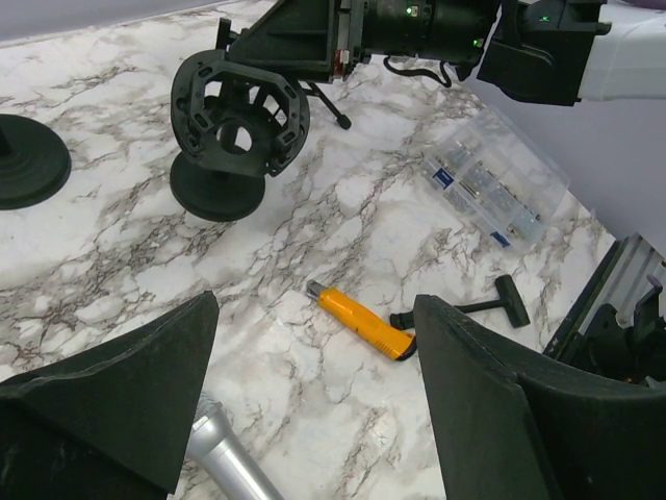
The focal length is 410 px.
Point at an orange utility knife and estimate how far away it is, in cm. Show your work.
Position in the image: (393, 343)
Opposite edges: (307, 290), (413, 353)
Span in pixels = sqrt((413 - 307)^2 + (353 - 290)^2) = 123 px
Physical span: about 13.9 cm
Distance = focal length * physical span / span in pixels = 410 * 13.9 / 123 = 46.3 cm
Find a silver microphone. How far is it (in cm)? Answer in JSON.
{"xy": [215, 448], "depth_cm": 33.2}
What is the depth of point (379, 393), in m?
0.45
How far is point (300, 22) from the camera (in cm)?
30.7
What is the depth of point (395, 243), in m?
0.55
